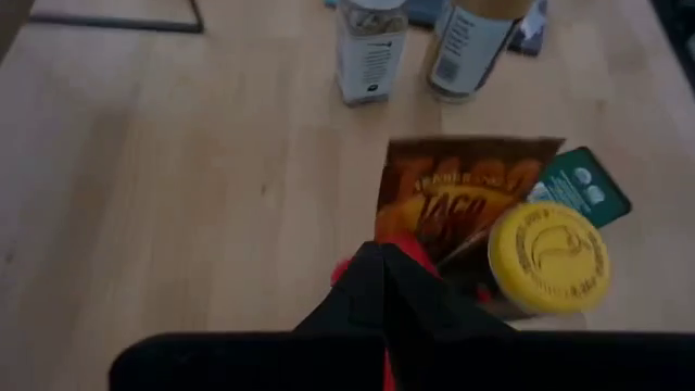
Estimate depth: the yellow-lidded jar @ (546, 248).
14.8 centimetres
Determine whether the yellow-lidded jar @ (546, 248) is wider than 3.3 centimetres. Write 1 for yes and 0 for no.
1
